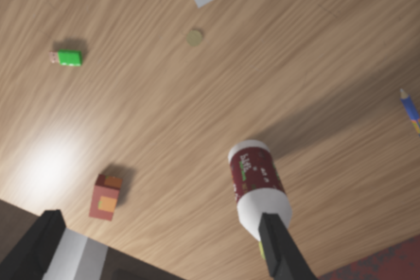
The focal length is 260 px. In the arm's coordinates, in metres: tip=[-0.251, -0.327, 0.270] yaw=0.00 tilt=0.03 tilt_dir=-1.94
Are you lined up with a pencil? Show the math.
Pencil: at (413, 113)
Where the gripper would land: (179, 43)
Offset right in the picture: about 0.306 m
Offset up in the picture: about -0.086 m
Picture right, in the arm's axes = (cos(yaw), sin(yaw)) = (cos(0.00), sin(0.00)) = (1.000, 0.000)
Picture up, in the arm's axes = (-sin(yaw), cos(yaw)) = (0.000, 1.000)
Move = offset right * picture right + offset up * picture up = 0.306 * (1.000, 0.000) + (-0.086) * (0.000, 1.000) = (0.306, -0.086) m
New position = tip + move = (-0.251, -0.327) + (0.306, -0.086) = (0.055, -0.413) m
Distance to move = sqrt(0.306^2 + (-0.086)^2) = 0.318 m
Lined up (within 0.02 m)? 0.318 >= 0.02, so no
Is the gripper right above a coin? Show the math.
Coin: at (194, 38)
Where the gripper would land: (179, 43)
Offset right in the picture: about 0.018 m
Offset up in the picture: about 0.006 m
Picture right, in the arm's axes = (cos(yaw), sin(yaw)) = (cos(0.00), sin(0.00)) = (1.000, 0.000)
Picture up, in the arm's axes = (-sin(yaw), cos(yaw)) = (0.000, 1.000)
Move = offset right * picture right + offset up * picture up = 0.018 * (1.000, 0.000) + 0.006 * (0.000, 1.000) = (0.018, 0.006) m
New position = tip + move = (-0.251, -0.327) + (0.018, 0.006) = (-0.233, -0.321) m
Distance to move = sqrt(0.018^2 + 0.006^2) = 0.019 m
Lined up (within 0.02 m)? 0.019 < 0.02, so yes
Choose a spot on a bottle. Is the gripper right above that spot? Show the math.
Bottle: at (257, 185)
Where the gripper would land: (179, 43)
Offset right in the picture: about 0.096 m
Offset up in the picture: about -0.142 m
Picture right, in the arm's axes = (cos(yaw), sin(yaw)) = (cos(0.00), sin(0.00)) = (1.000, 0.000)
Picture up, in the arm's axes = (-sin(yaw), cos(yaw)) = (0.000, 1.000)
Move = offset right * picture right + offset up * picture up = 0.096 * (1.000, 0.000) + (-0.142) * (0.000, 1.000) = (0.096, -0.142) m
New position = tip + move = (-0.251, -0.327) + (0.096, -0.142) = (-0.155, -0.469) m
Distance to move = sqrt(0.096^2 + (-0.142)^2) = 0.171 m
Lined up (within 0.02 m)? 0.171 >= 0.02, so no
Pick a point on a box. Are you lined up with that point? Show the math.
Box: at (105, 197)
Where the gripper would land: (179, 43)
Offset right in the picture: about -0.119 m
Offset up in the picture: about -0.244 m
Picture right, in the arm's axes = (cos(yaw), sin(yaw)) = (cos(0.00), sin(0.00)) = (1.000, 0.000)
Picture up, in the arm's axes = (-sin(yaw), cos(yaw)) = (0.000, 1.000)
Move = offset right * picture right + offset up * picture up = -0.119 * (1.000, 0.000) + (-0.244) * (0.000, 1.000) = (-0.119, -0.244) m
New position = tip + move = (-0.251, -0.327) + (-0.119, -0.244) = (-0.370, -0.571) m
Distance to move = sqrt((-0.119)^2 + (-0.244)^2) = 0.271 m
Lined up (within 0.02 m)? 0.271 >= 0.02, so no
